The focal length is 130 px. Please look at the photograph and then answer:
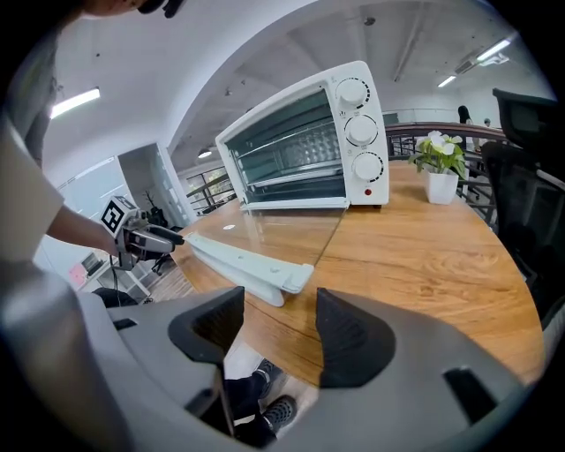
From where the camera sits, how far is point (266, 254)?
0.227 meters

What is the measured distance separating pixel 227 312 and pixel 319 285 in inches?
4.41

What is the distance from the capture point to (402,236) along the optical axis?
16.5 cm

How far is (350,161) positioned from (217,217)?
544mm

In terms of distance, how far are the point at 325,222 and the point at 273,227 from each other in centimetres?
12.0

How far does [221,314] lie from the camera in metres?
0.062

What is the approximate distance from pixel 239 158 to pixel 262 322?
44.9cm

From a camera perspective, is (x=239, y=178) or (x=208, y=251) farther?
(x=239, y=178)

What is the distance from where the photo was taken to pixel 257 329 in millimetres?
118

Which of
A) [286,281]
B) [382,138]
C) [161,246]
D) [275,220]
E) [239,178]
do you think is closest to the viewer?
[286,281]

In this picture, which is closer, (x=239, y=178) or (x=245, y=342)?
(x=245, y=342)

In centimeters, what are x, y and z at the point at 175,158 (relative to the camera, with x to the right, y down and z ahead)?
(-396.3, -238.2, 379.7)

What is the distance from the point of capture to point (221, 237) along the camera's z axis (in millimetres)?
348

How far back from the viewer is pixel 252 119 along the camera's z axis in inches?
10.52

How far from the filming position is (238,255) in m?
0.158

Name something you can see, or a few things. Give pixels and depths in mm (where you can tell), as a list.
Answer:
- oven (305, 146): 469 mm
- small potted plant (439, 168)
- handle (252, 264): 137 mm

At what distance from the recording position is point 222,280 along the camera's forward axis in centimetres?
20.1

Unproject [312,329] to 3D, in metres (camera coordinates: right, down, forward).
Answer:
(0.028, 0.102, 0.105)
